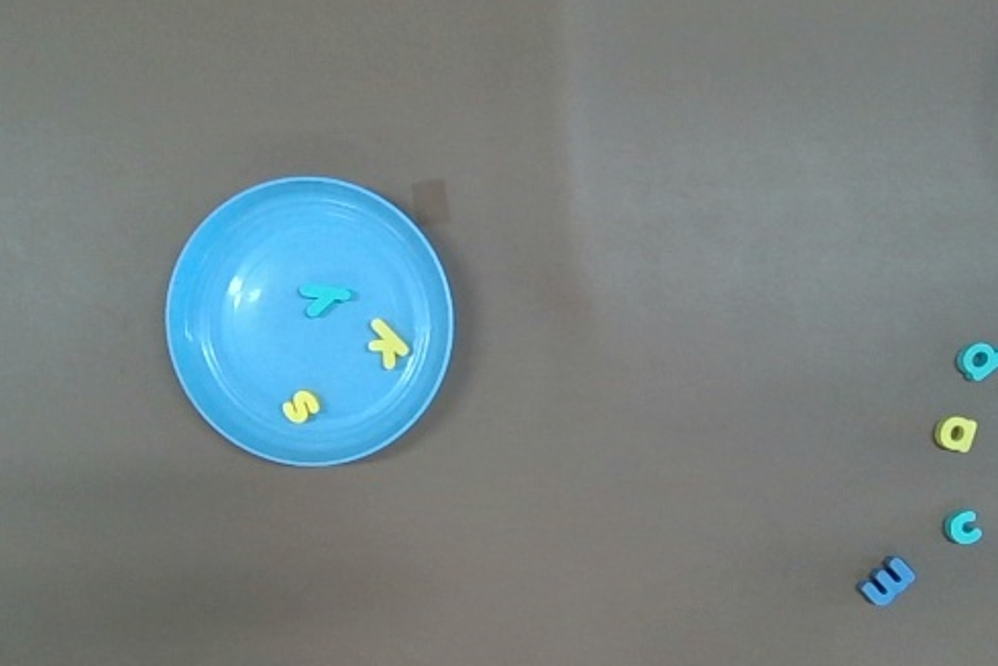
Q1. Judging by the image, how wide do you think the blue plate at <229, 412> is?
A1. 200 mm.

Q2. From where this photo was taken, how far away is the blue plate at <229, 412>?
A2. 563 mm.

